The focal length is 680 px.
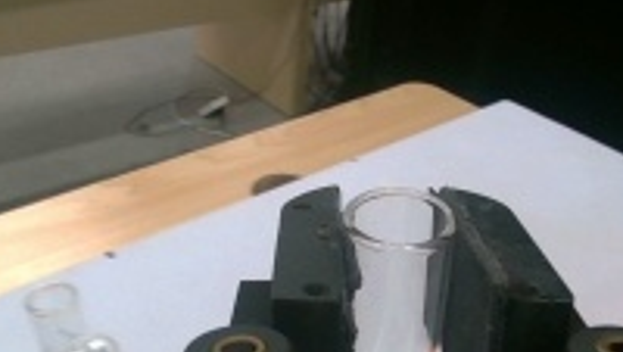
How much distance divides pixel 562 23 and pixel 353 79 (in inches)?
18.58

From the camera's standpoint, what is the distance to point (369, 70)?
1510 millimetres

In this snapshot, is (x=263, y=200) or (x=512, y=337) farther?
(x=263, y=200)

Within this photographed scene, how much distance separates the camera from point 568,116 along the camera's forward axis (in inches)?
50.51

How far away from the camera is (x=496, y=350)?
0.255 feet

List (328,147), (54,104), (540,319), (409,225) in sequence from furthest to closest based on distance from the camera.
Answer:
(54,104) → (328,147) → (409,225) → (540,319)

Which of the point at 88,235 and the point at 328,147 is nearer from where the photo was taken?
the point at 88,235

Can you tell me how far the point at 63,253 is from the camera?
16.65 inches

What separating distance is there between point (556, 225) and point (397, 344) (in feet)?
1.29

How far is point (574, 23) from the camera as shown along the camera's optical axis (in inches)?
48.50

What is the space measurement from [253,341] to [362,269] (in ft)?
0.08

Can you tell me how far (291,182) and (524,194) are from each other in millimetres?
172

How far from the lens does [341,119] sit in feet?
2.01

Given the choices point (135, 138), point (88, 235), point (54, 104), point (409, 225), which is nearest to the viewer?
point (409, 225)

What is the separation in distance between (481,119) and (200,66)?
71.90 inches

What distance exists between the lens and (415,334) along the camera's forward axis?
0.10 m

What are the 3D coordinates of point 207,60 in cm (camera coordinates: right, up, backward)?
(-34.8, 38.1, -231.1)

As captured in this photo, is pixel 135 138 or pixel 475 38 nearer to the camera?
pixel 475 38

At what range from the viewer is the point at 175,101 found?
2.09 meters

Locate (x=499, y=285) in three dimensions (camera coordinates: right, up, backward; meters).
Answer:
(0.022, -0.013, -0.079)

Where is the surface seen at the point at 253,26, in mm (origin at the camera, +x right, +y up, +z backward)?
(-166, 429, -2007)

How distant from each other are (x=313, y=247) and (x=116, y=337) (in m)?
0.28

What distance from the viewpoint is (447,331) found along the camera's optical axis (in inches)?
3.76
